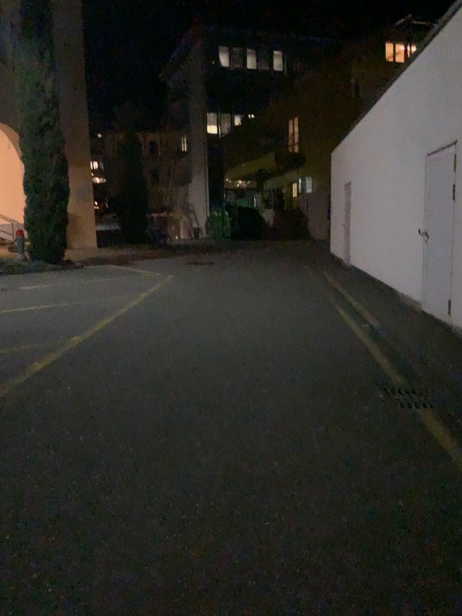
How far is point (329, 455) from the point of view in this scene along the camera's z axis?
3.07 metres

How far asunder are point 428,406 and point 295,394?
0.98 m

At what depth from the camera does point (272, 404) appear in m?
3.85

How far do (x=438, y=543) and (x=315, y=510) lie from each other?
558mm

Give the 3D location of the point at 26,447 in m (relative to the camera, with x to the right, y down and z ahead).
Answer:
(-1.24, 0.89, 3.14)

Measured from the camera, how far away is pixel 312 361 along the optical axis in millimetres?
4719

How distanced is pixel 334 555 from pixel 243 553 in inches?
15.2

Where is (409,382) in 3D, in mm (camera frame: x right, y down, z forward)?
(1488, 676, 4262)

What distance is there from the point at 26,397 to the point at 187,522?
2070 millimetres

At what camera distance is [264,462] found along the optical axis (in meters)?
2.98

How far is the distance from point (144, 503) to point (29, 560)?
59 centimetres

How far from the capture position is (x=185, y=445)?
126 inches

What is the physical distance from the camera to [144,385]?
420cm

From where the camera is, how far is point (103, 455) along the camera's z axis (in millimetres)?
3053

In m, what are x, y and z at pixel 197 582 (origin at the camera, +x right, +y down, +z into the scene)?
(-0.13, 1.09, 1.98)

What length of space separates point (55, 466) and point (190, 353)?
2.11 meters

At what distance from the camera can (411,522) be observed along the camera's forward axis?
2.41m

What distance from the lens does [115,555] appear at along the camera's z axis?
7.09 ft
